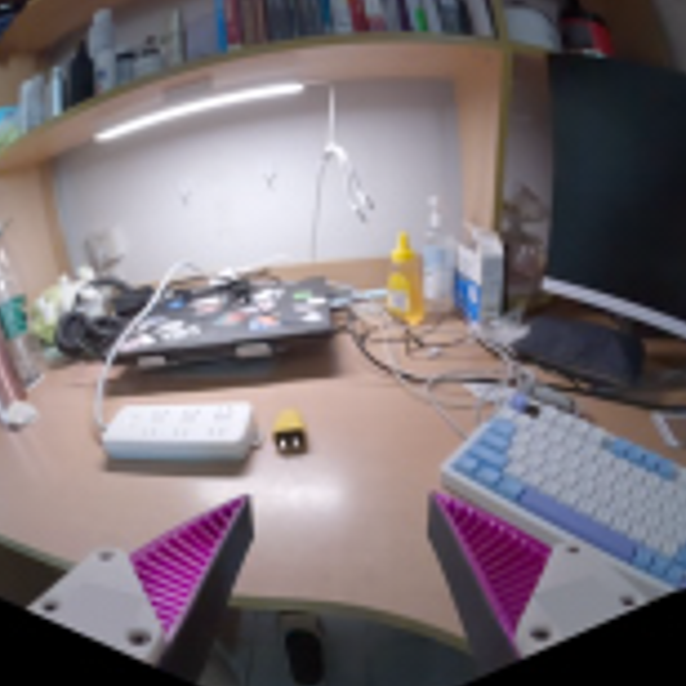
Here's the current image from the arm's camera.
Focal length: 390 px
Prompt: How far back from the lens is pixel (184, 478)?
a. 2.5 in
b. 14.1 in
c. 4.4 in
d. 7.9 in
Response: b

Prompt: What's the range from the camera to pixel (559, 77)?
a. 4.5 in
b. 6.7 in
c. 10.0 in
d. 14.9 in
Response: d

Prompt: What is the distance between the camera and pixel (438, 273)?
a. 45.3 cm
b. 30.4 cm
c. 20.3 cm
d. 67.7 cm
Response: d

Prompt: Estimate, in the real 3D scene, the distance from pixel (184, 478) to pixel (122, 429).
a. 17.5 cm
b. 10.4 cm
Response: b

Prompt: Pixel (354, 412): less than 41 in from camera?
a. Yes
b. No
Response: a

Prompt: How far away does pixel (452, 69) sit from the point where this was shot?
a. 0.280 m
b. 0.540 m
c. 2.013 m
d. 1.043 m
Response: b

